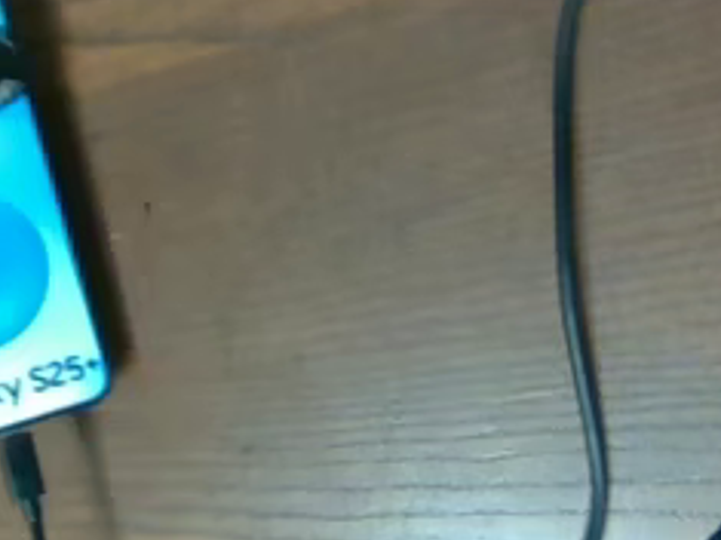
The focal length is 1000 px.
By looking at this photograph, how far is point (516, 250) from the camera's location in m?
0.302

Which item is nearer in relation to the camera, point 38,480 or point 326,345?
point 326,345

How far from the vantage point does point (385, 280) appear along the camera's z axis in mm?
314

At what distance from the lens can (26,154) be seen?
1.067 feet

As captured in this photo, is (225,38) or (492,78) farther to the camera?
(225,38)

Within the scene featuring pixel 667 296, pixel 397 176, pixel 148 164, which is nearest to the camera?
pixel 667 296

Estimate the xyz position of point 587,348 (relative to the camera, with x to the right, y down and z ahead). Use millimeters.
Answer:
(63, 23, 297)

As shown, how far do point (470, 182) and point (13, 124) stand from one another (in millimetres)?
151

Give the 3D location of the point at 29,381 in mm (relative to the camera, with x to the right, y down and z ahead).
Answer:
(-112, 38, 324)

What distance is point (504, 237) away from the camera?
0.303 m

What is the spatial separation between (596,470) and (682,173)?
0.284 feet

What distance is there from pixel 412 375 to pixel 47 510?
0.149 m

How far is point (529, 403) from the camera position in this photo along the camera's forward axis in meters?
0.303

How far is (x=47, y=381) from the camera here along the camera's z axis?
32.5 centimetres

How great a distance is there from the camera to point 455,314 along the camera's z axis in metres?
0.308

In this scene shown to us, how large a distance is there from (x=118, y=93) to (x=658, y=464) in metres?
0.208

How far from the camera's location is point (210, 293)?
33.1cm

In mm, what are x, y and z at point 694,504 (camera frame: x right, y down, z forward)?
(91, 65, 290)

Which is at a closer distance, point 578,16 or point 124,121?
point 578,16

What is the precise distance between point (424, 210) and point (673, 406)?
0.292 feet

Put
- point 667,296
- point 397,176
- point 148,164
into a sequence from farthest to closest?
point 148,164 → point 397,176 → point 667,296

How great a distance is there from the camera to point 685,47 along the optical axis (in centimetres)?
28.7

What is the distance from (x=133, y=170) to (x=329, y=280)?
8.0 cm
